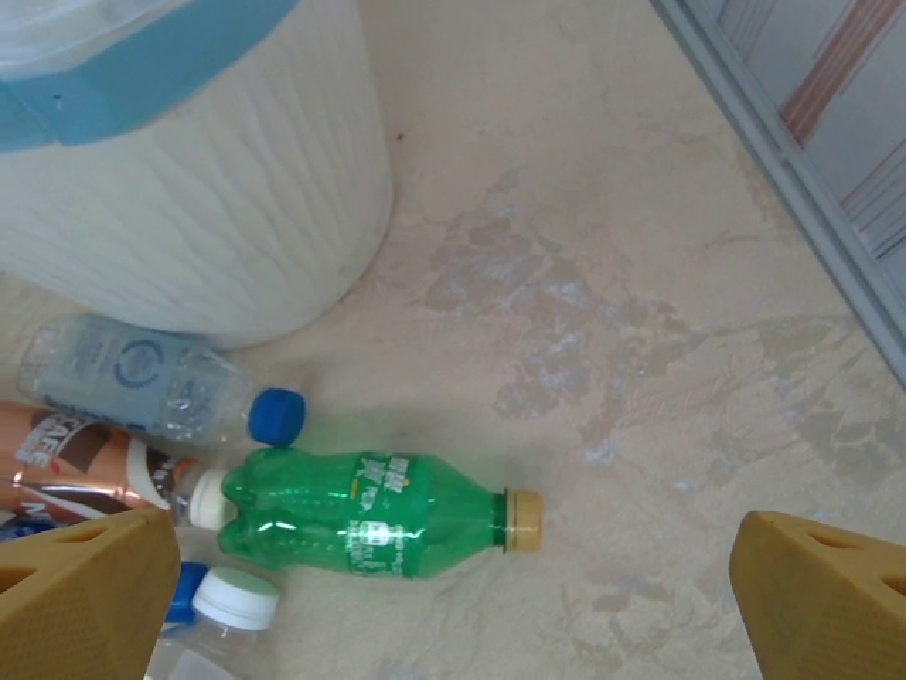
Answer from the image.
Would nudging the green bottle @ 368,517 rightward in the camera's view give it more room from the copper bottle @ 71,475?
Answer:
yes
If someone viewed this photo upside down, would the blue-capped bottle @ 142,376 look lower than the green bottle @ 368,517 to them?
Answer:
yes
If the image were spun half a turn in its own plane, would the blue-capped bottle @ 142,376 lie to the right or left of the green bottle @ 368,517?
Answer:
right
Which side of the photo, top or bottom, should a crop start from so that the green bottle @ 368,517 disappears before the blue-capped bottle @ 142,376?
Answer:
bottom
